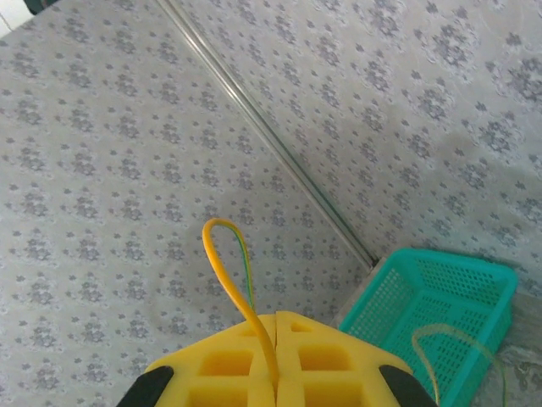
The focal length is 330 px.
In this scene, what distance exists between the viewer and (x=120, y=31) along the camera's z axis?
0.675 m

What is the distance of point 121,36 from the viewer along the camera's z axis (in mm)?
675

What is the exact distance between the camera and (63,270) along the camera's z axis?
0.653 meters

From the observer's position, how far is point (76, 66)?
2.119ft

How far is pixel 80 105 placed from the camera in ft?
2.139

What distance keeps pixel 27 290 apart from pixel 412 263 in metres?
0.787

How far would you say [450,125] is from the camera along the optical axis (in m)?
0.444

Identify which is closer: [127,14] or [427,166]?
[427,166]

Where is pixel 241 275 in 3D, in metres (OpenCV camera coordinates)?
(-0.075, 0.175, 0.816)

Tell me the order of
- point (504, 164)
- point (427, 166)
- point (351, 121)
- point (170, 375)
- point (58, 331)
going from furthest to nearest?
point (58, 331)
point (351, 121)
point (427, 166)
point (504, 164)
point (170, 375)

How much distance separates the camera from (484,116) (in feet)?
1.312

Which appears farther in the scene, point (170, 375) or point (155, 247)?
point (155, 247)

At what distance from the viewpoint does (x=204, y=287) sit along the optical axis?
0.777 meters

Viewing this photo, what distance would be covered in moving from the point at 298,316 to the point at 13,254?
729 mm

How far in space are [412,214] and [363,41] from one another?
36.6 cm

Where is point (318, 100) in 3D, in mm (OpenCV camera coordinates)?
(84, -190, 609)

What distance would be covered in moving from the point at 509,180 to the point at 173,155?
2.023 feet

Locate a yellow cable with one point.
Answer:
(227,275)
